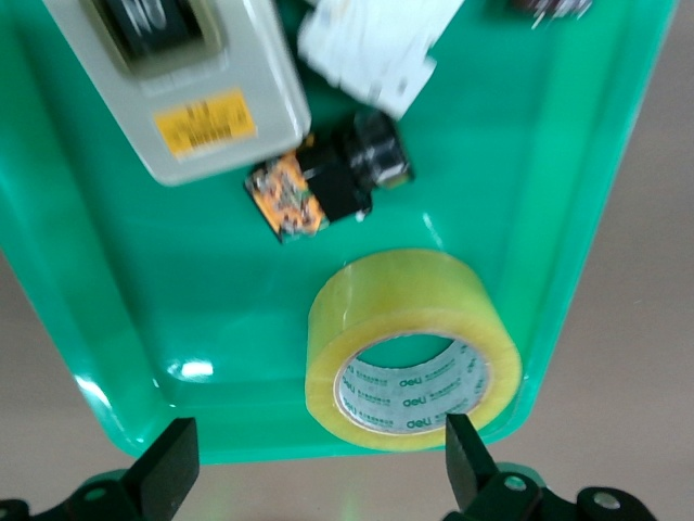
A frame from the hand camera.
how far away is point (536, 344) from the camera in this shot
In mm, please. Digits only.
236

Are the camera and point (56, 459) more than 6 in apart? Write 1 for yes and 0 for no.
1

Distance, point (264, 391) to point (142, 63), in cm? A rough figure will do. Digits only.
22

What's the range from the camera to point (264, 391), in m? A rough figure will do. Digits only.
0.28

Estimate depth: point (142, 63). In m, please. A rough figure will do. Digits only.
0.12

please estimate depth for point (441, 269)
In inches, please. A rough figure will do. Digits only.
8

